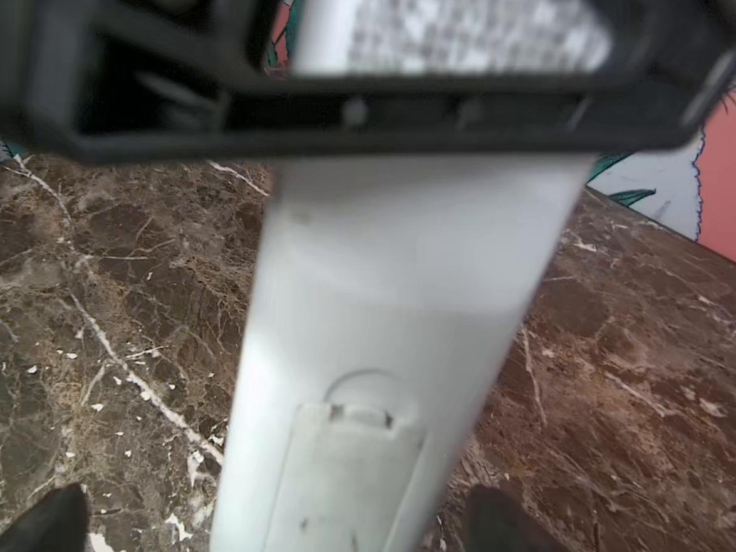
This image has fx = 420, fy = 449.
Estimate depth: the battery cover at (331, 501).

0.087 m, roughly.

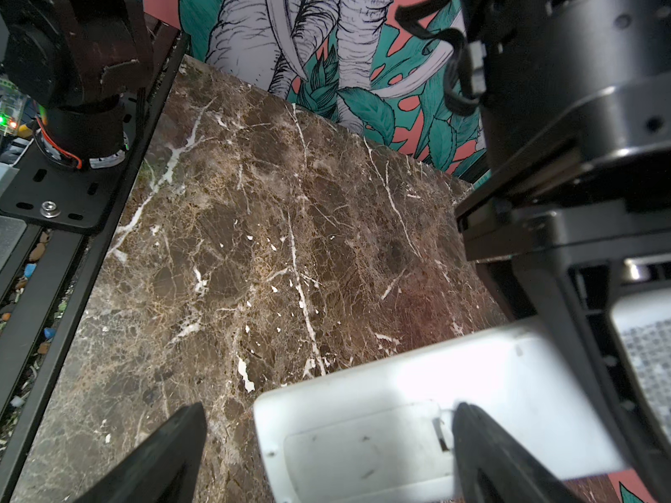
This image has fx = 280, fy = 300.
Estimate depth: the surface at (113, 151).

0.290 m, roughly.

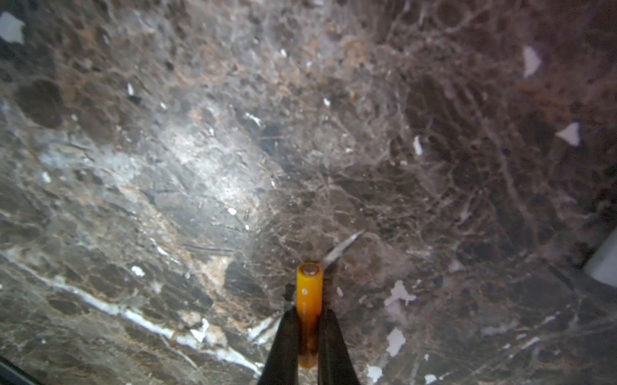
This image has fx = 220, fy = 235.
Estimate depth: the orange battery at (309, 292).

0.086 m, roughly.

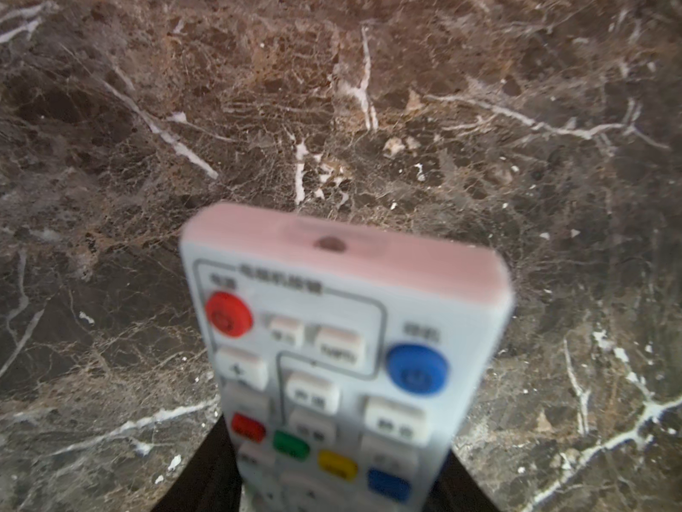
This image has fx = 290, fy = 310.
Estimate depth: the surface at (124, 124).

0.165 m, roughly.

